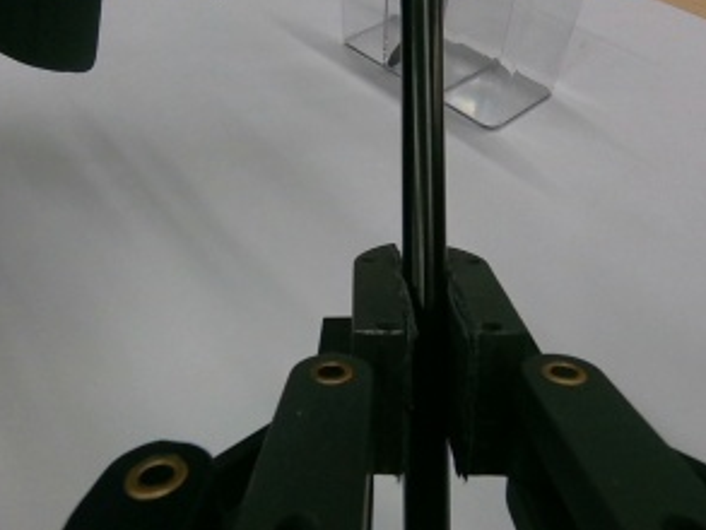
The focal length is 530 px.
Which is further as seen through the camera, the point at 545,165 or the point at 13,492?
the point at 545,165

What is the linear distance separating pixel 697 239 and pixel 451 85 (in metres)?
0.142

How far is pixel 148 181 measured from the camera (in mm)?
257

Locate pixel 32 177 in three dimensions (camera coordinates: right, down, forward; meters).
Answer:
(-0.156, -0.043, 0.259)

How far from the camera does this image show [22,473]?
6.74 inches

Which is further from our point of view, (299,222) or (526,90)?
(526,90)

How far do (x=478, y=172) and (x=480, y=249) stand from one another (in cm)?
5.1

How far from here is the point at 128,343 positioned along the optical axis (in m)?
0.201

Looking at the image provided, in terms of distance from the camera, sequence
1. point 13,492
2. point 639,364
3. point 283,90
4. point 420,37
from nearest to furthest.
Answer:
point 420,37
point 13,492
point 639,364
point 283,90

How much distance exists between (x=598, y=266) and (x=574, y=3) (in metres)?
0.133

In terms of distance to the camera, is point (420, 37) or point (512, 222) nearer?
point (420, 37)

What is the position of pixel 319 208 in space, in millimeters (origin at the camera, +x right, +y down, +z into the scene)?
(-15, -26, 244)

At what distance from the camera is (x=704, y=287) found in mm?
212

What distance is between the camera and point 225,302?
0.212 m

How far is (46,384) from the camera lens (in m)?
0.191

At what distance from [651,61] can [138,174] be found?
311 mm

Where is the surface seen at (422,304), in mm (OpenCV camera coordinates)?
(11, 6, 79)

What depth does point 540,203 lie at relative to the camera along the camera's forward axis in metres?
0.244

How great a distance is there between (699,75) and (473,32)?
0.546ft

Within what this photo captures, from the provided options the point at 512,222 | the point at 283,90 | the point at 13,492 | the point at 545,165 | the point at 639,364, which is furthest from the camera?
the point at 283,90

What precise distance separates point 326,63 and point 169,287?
179 millimetres

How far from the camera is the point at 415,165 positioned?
0.252 ft

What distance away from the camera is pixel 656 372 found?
18.9 cm
